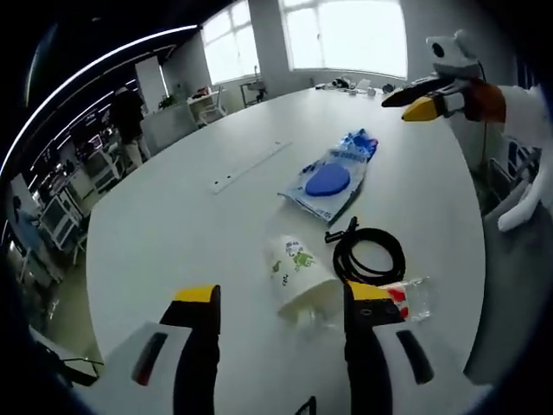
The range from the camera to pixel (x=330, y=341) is 162 mm.
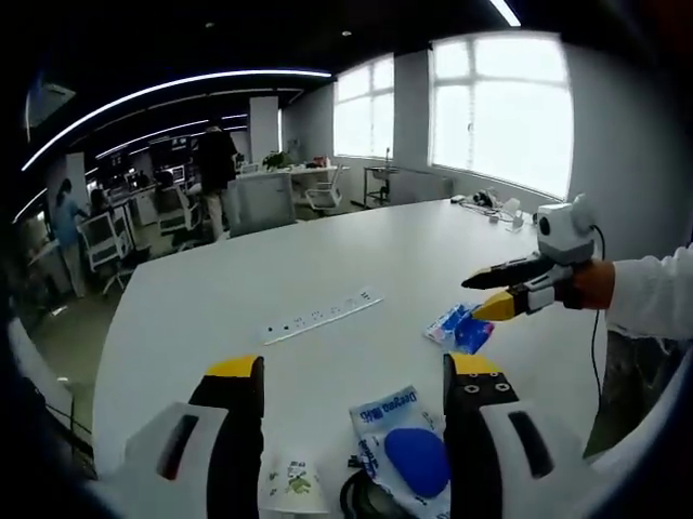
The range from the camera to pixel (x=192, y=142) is 2230 mm.
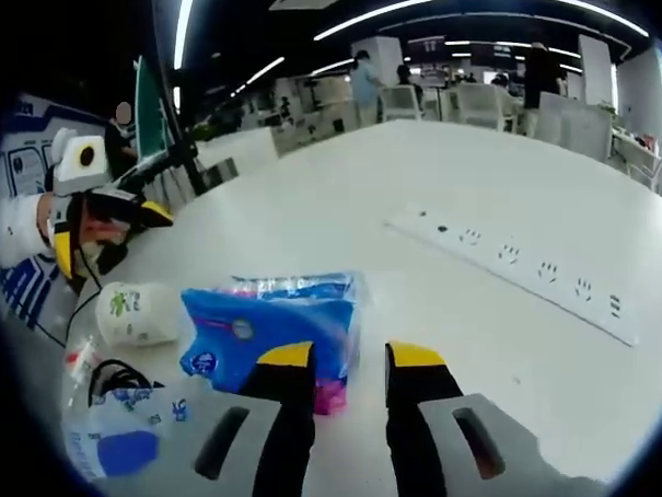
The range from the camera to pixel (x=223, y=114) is 3757 mm.
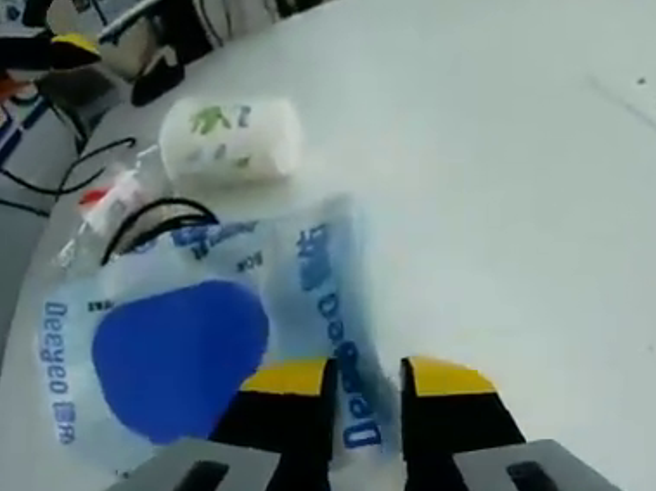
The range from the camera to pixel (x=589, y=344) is 116 mm.
